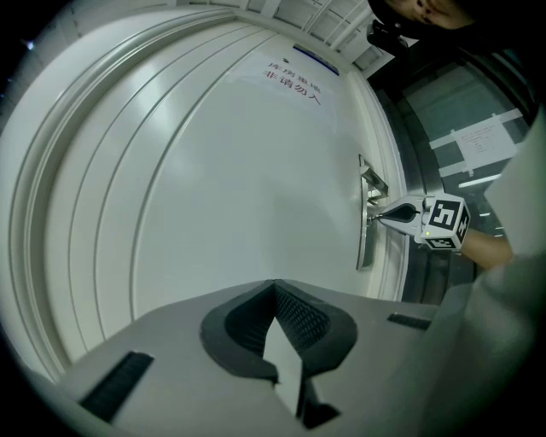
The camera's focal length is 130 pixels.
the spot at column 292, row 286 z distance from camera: 9.4 centimeters
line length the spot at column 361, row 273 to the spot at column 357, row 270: 2.5 centimeters
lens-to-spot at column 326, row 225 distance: 24.5 centimeters
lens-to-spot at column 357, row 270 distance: 27.3 centimeters
